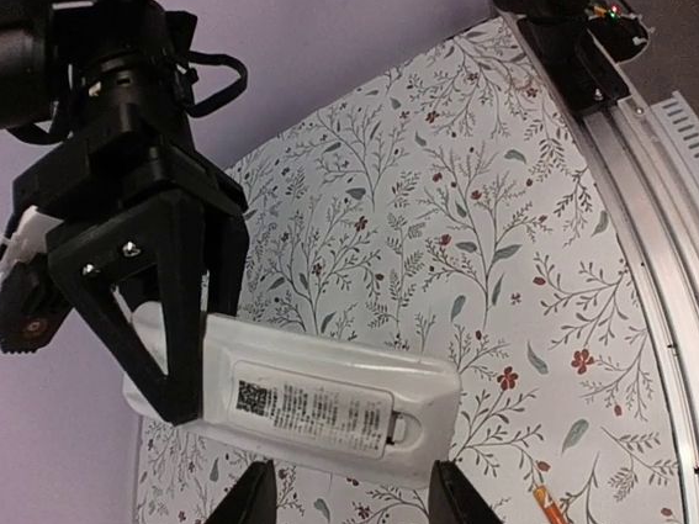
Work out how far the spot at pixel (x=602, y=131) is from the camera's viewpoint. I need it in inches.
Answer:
13.7
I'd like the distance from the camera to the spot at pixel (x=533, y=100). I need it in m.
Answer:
0.414
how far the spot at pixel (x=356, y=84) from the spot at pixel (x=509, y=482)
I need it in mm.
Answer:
638
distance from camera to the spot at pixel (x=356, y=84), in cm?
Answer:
68.6
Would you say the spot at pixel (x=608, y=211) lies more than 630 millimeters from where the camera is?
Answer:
No
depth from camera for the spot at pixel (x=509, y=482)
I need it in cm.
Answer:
27.9
